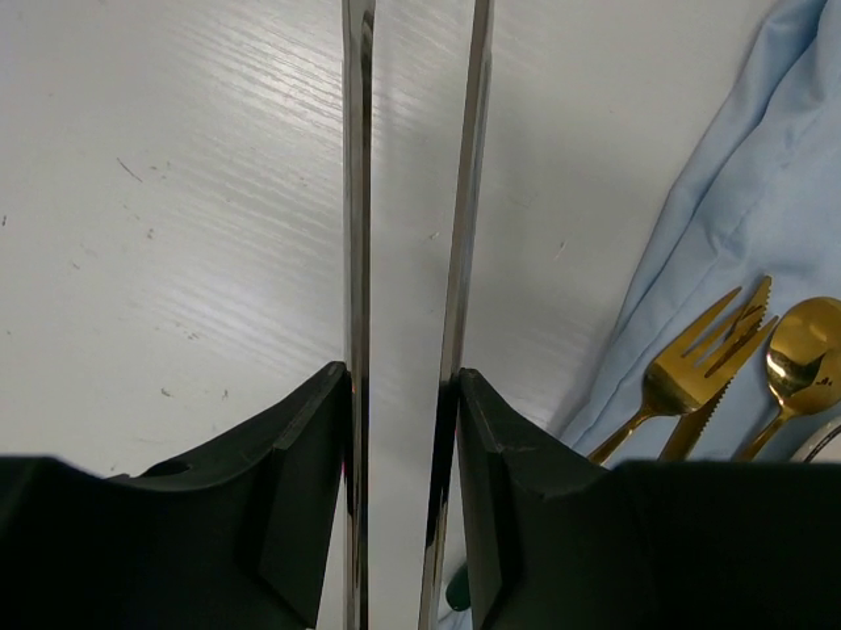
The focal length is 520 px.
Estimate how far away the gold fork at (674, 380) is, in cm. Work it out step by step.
Real size ~ 2.4 cm
Opposite edges: (654, 359), (700, 406)
Size in the image = sqrt((700 - 654)**2 + (406 - 359)**2) = 66 px
Distance = focal length * real size / size in the image = 520 * 2.4 / 66 = 18.9 cm
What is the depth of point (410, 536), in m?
0.242
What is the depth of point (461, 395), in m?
0.122
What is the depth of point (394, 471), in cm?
23.1
